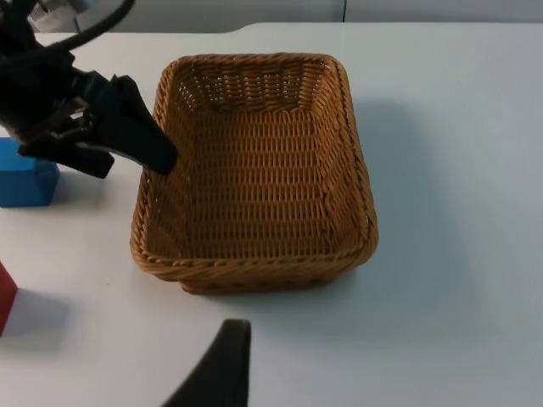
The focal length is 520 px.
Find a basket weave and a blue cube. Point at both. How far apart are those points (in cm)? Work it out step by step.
Basket weave: pixel (263, 207), depth ≈ 51.2 cm
Blue cube: pixel (29, 178), depth ≈ 49.3 cm
Difference across the image ≈ 22.2 cm
Depth difference = 51.2 − 49.3 = 1.9 cm
Straight-line distance = √(difference across the image² + depth difference²) = √(22.2² + 1.9²) = 22.3 cm
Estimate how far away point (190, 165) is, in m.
0.545
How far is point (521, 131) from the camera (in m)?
0.585
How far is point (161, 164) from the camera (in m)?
0.393
